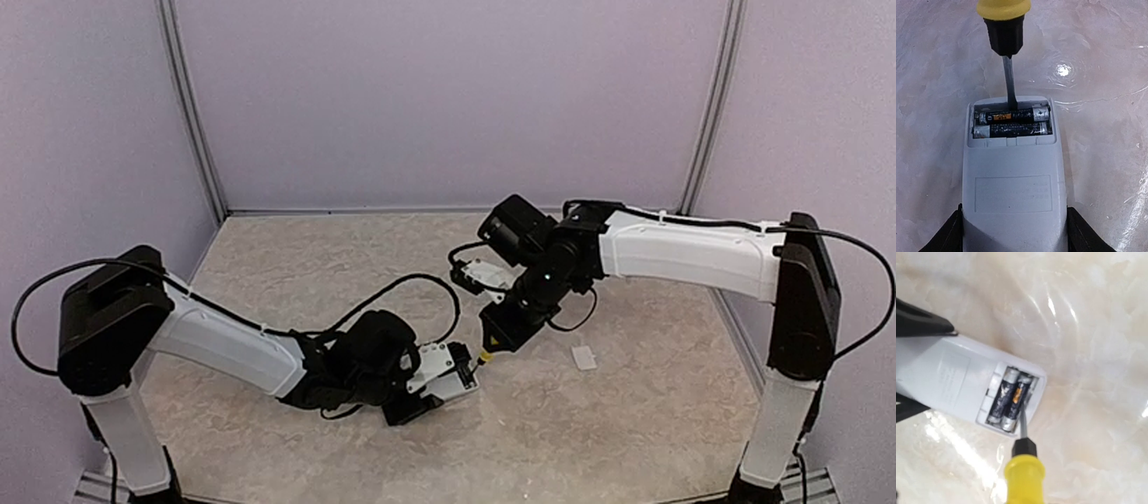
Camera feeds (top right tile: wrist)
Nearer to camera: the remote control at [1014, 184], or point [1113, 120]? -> remote control at [1014, 184]
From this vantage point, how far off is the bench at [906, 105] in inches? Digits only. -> 6.2
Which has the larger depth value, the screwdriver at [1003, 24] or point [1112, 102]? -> point [1112, 102]
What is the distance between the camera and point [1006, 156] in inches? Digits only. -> 3.8
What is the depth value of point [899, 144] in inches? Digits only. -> 5.9
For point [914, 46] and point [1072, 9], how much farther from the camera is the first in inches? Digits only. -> 1.7
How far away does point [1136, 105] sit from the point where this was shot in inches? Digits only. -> 4.2
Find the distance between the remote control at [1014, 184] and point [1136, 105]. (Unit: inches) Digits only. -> 3.6
